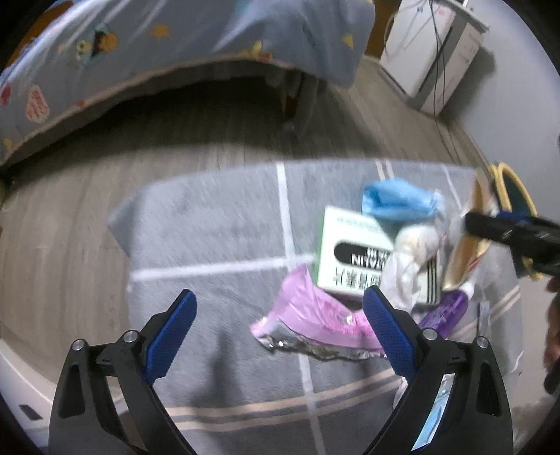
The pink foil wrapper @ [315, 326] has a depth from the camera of 5.2 inches.
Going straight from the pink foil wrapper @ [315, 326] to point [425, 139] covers 33.7 inches.
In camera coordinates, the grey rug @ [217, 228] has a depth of 7.0 inches.
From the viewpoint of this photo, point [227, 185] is 7.7 inches away.
